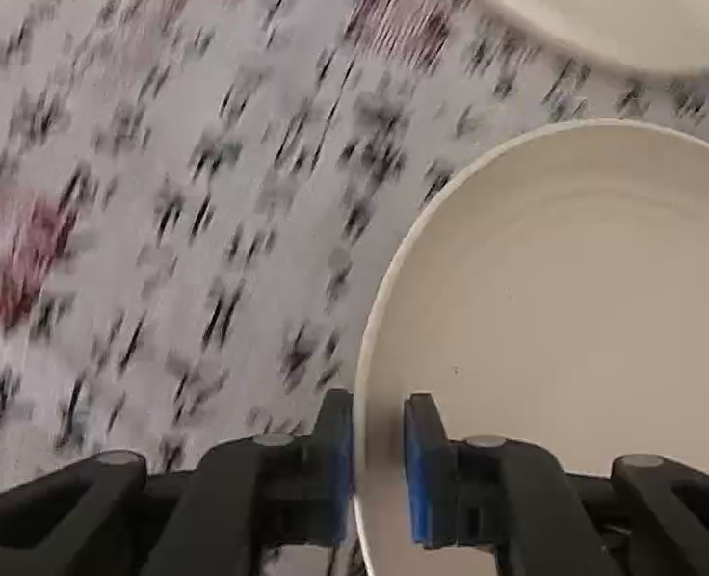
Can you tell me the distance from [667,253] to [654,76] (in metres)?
0.17

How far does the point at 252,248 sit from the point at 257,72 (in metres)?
0.08

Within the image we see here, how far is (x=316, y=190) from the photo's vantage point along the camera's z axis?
10.04 inches

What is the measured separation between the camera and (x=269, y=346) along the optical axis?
0.733ft

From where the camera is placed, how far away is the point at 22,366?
201 mm

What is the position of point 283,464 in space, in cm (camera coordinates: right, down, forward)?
(-1.0, 2.6, 10.2)

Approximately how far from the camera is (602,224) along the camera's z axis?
7.92 inches

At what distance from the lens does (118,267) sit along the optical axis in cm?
22.5

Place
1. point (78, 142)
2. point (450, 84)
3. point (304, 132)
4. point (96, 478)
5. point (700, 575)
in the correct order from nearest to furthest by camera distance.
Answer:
point (700, 575)
point (96, 478)
point (78, 142)
point (304, 132)
point (450, 84)

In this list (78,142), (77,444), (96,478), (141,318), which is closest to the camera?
(96,478)

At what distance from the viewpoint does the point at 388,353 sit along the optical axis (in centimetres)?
16.0

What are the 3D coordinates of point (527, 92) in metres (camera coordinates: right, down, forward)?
(0.077, -0.087, 0.308)

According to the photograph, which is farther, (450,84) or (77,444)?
(450,84)

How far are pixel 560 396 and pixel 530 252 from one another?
0.04m

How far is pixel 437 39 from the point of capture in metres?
0.31

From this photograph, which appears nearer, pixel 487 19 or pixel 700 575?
pixel 700 575

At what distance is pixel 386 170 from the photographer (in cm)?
26.7

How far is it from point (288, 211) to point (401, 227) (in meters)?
0.04

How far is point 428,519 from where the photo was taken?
0.345 feet

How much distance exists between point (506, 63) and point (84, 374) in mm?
227

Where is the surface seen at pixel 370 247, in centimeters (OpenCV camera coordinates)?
(0.5, -1.4, 24.9)

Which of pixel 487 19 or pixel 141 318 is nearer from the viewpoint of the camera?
pixel 141 318

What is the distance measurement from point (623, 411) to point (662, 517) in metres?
0.13
